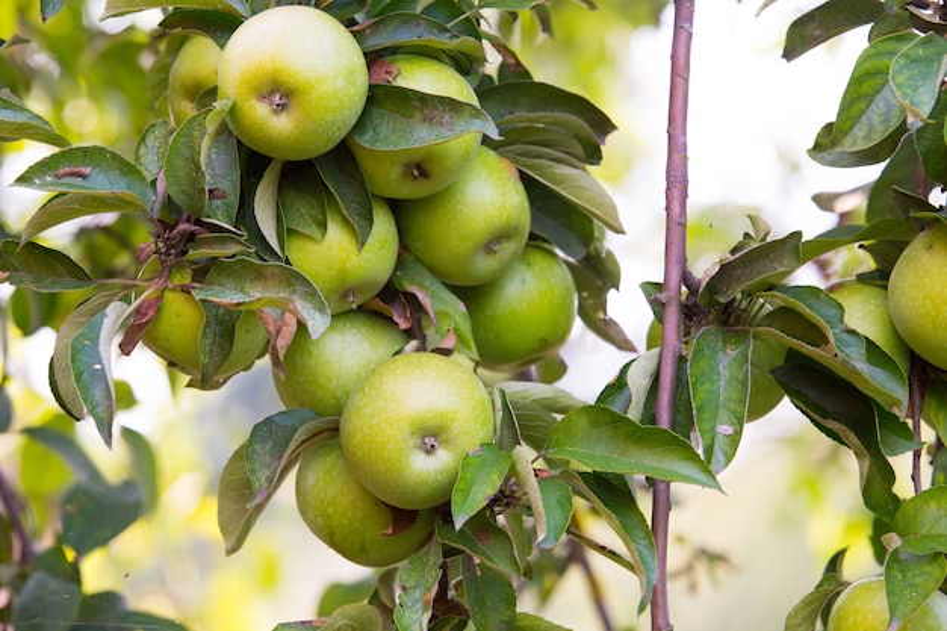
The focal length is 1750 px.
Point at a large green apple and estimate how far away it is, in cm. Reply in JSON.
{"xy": [415, 427], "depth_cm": 82.2}
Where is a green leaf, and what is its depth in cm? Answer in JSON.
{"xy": [627, 447], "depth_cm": 80.4}
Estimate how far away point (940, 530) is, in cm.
82.4
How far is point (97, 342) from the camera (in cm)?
78.3
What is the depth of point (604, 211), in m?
0.957
